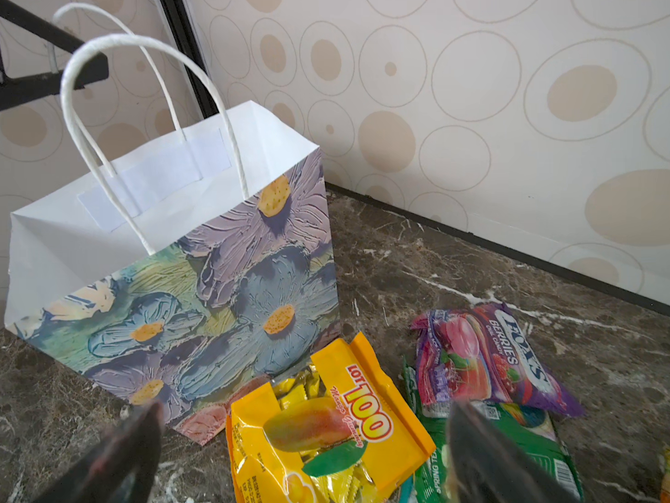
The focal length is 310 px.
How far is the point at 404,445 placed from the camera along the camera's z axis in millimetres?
294

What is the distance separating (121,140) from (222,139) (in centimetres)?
45.0

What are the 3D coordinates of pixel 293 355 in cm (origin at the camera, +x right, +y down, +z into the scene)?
(-4.9, 11.0, 34.9)

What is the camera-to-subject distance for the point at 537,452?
31.0cm

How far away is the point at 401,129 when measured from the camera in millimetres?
502

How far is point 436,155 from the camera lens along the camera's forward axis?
19.71 inches

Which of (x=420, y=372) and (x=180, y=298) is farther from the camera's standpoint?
(x=420, y=372)

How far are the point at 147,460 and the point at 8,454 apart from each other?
47.9 centimetres

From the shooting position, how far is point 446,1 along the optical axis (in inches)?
14.37

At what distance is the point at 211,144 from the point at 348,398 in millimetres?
268

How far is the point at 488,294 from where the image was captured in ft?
1.494

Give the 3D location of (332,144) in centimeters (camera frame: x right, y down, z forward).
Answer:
(-0.7, -19.5, 59.3)

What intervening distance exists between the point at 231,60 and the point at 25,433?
649 mm

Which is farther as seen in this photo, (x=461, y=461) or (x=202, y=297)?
(x=202, y=297)

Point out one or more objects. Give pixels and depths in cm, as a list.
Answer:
- yellow packet (321, 447): 29.4 cm

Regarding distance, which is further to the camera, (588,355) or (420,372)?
(588,355)

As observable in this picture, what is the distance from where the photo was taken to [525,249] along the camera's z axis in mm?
519

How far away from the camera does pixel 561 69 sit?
0.357 metres
